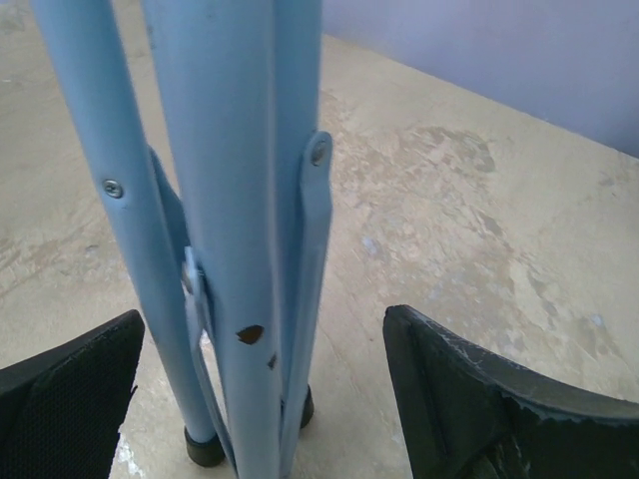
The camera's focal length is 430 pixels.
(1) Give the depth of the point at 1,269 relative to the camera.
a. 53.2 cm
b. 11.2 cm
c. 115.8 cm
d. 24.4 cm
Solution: d. 24.4 cm
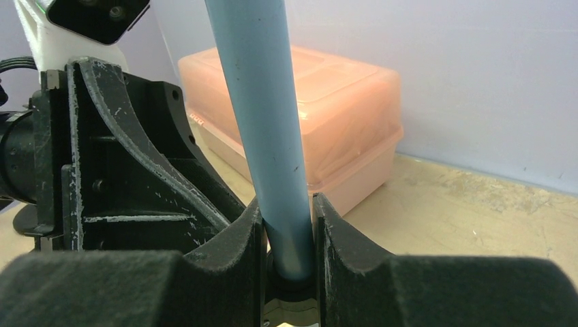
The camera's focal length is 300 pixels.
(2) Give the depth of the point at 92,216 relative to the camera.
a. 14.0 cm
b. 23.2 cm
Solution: a. 14.0 cm
